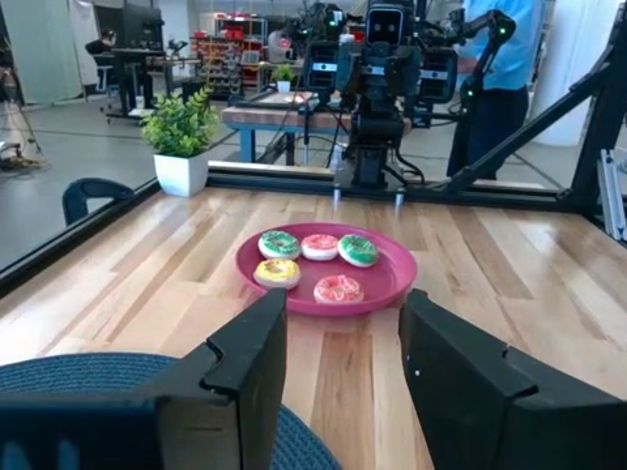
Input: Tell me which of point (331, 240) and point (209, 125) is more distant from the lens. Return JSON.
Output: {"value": "point (209, 125)"}
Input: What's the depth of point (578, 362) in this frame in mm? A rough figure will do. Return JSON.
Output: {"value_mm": 382}
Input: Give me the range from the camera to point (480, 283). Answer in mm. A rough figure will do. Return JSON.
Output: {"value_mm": 515}
